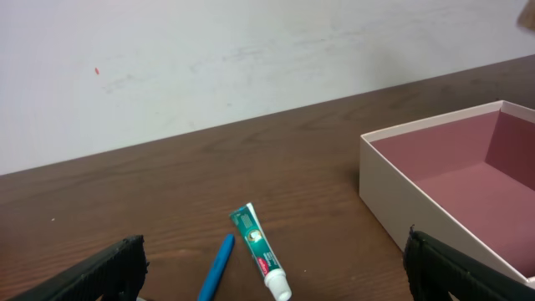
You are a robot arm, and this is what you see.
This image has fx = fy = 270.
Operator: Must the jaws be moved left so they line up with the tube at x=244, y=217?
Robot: Yes
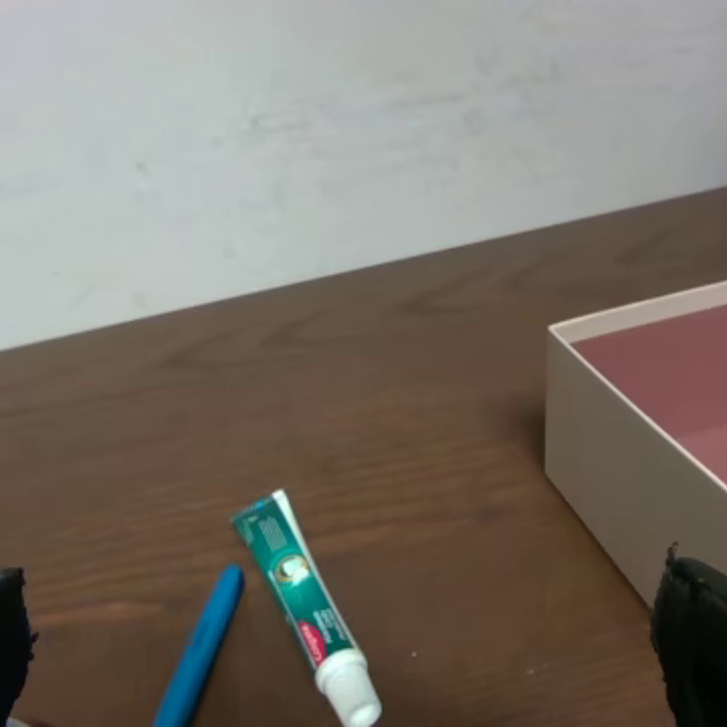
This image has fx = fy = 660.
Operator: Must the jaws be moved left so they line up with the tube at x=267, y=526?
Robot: Yes
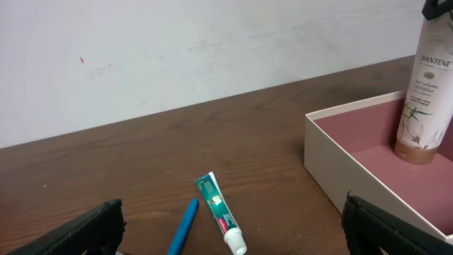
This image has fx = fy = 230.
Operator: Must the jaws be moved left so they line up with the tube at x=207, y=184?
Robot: Yes
